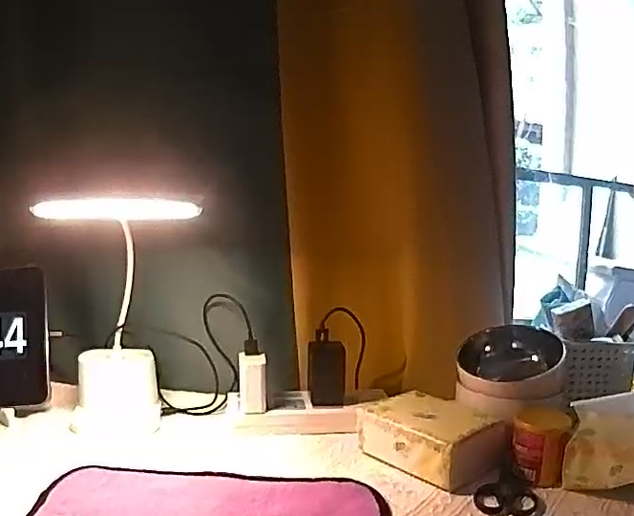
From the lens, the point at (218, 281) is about 67.7 cm away.
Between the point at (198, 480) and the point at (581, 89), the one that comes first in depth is the point at (198, 480).
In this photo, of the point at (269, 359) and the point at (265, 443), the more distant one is the point at (269, 359).
